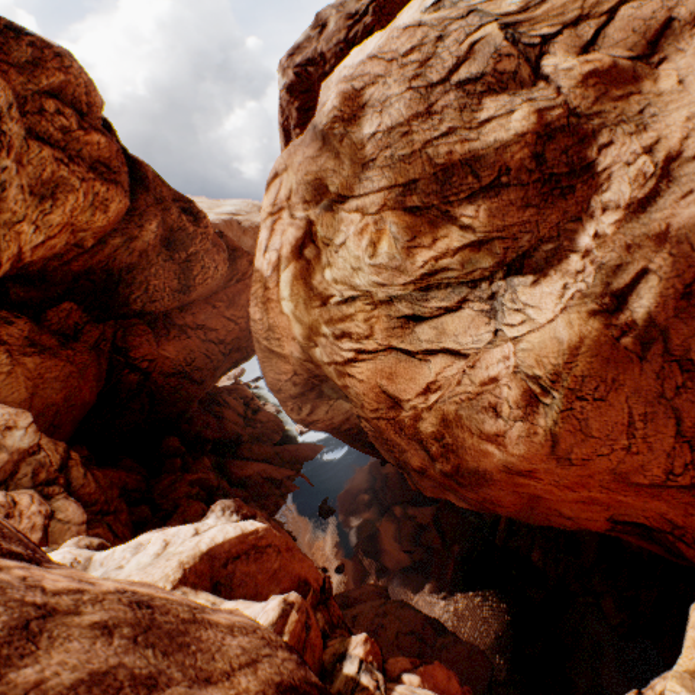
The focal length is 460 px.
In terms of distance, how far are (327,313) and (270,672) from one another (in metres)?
15.6

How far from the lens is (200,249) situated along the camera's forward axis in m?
34.1

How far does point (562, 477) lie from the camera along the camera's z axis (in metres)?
14.3

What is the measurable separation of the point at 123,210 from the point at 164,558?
2364 centimetres

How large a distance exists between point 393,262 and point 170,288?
839 inches

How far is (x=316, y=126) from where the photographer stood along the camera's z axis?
21.3 meters

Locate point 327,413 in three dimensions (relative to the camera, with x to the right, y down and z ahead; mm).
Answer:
(-909, 3398, 23337)

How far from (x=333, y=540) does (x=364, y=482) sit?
784 cm

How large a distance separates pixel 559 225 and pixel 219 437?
39.1 metres

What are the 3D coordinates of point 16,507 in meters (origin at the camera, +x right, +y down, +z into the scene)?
(-12.50, 6.18, 18.46)

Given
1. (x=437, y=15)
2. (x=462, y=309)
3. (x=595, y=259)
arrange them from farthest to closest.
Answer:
1. (x=437, y=15)
2. (x=462, y=309)
3. (x=595, y=259)

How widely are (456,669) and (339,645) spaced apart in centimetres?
1111

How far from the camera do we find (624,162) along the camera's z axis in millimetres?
14132

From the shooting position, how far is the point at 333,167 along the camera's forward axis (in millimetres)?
20232

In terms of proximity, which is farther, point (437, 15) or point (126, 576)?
point (437, 15)

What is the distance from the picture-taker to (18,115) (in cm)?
2446

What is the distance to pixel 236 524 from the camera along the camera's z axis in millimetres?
12711

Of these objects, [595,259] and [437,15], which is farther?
[437,15]

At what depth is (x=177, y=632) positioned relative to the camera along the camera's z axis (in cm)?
477

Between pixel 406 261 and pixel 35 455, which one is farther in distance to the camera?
pixel 35 455

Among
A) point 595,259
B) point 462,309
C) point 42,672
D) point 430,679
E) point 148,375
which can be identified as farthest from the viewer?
point 148,375

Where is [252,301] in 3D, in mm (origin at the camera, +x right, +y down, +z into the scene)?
(-4456, -2090, 23049)

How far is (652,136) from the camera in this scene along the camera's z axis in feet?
46.4
